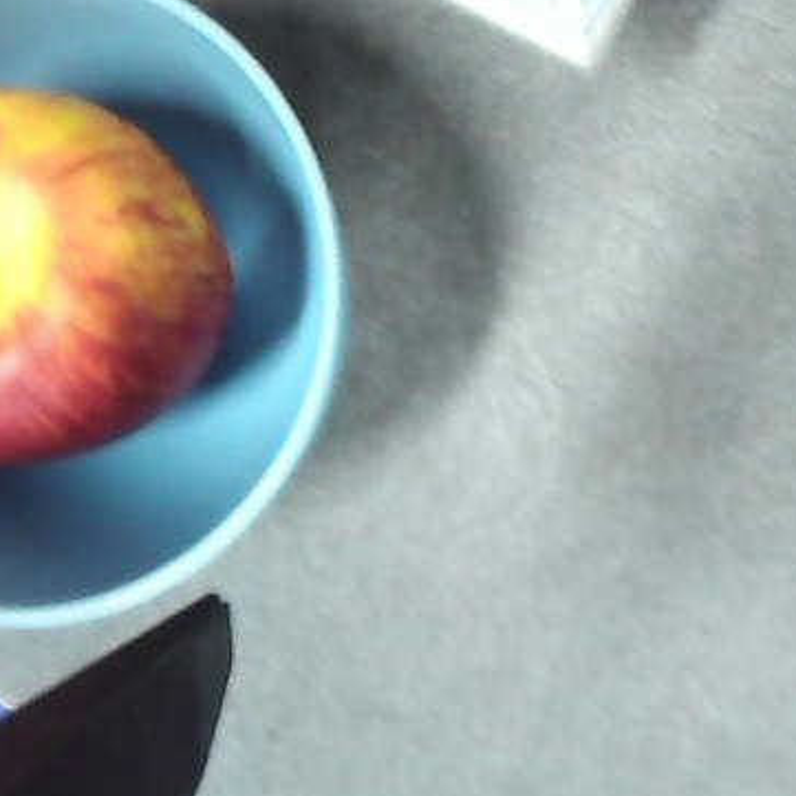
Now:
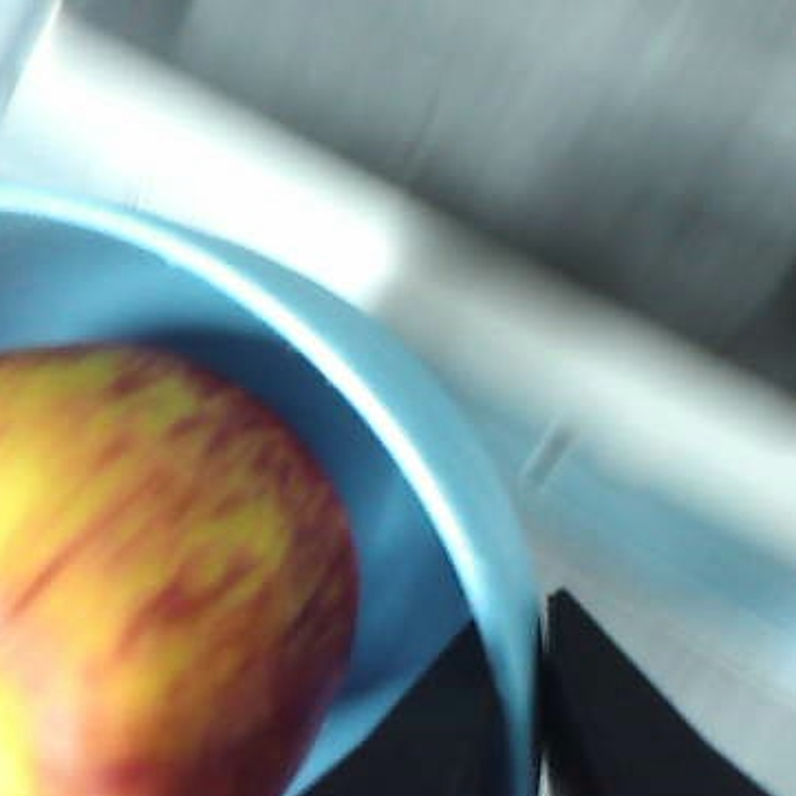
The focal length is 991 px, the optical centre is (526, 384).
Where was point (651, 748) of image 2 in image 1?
on the gripper
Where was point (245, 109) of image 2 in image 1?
out of view
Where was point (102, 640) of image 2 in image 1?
moved
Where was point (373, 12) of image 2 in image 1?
out of view
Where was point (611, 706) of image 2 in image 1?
on the gripper
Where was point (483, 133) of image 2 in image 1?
out of view
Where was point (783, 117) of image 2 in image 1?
out of view
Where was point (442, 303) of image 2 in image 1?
out of view
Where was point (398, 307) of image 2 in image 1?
out of view
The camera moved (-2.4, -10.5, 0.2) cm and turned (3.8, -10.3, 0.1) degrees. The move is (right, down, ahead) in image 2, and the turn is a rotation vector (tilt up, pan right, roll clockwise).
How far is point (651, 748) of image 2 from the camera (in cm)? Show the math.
In image 1: it moves with the camera, so can't triangulate
Estimated depth ≈ 8.3 cm
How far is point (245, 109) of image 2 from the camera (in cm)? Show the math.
In image 1: out of view, so can't triangulate
Estimated depth ≈ 27.5 cm
